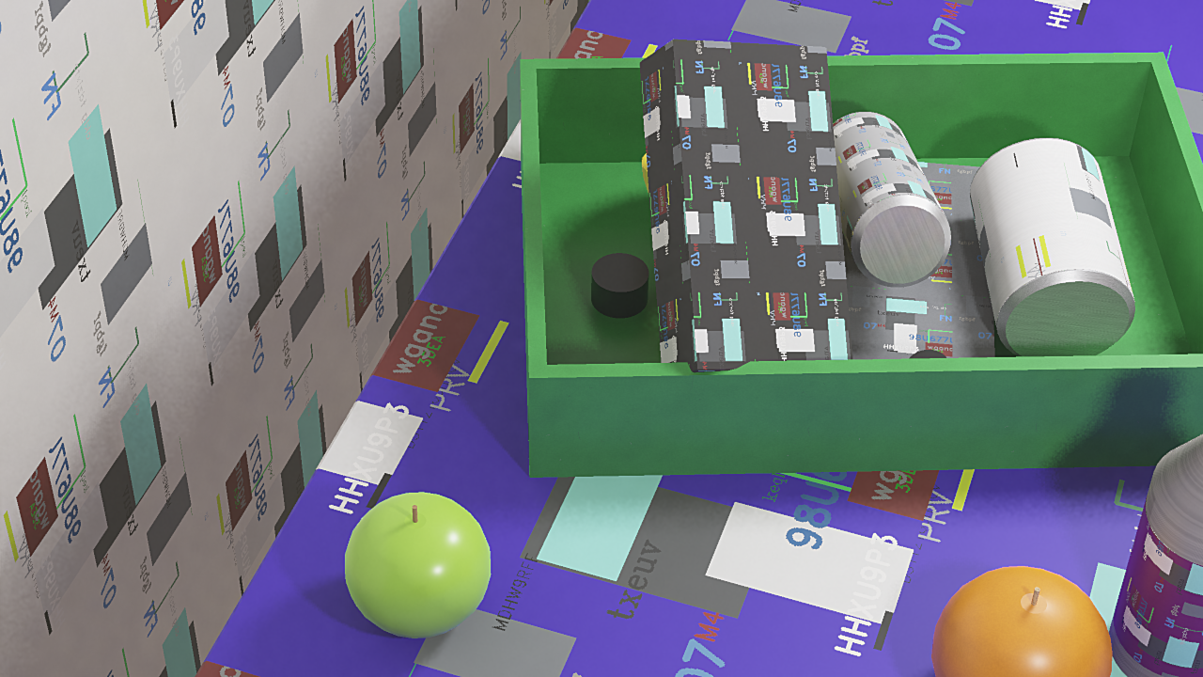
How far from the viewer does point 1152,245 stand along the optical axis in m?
1.339

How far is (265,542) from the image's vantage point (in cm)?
188.7

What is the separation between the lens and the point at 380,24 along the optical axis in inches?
72.74

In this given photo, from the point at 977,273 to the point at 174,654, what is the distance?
2.508 ft

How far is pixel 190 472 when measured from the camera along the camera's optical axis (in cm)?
169.3

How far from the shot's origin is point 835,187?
1.200 meters

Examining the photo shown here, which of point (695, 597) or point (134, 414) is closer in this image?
point (695, 597)

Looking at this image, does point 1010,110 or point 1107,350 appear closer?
point 1107,350

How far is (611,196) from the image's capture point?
136.1 cm

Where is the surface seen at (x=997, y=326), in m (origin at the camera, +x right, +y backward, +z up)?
(0.213, -1.232, 0.006)

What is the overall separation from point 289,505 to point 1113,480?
891 millimetres

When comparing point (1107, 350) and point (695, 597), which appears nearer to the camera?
point (695, 597)

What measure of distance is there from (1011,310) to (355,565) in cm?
37.8

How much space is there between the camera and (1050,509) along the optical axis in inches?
47.09

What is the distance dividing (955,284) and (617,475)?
227 millimetres

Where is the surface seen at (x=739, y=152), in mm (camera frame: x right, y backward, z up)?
(71, -1181, 96)

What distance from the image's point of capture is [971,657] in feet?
3.443
